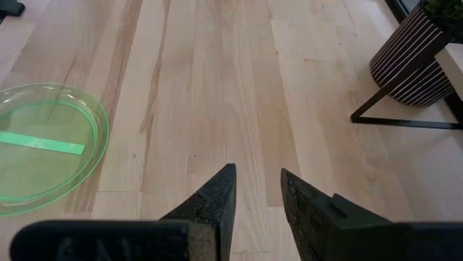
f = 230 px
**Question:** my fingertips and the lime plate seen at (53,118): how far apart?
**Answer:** 285mm

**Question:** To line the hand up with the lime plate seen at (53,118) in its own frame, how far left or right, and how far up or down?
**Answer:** left: 226mm and down: 28mm

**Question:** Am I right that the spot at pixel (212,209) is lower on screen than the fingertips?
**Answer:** yes

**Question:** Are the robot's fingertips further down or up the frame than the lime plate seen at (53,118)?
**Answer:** down

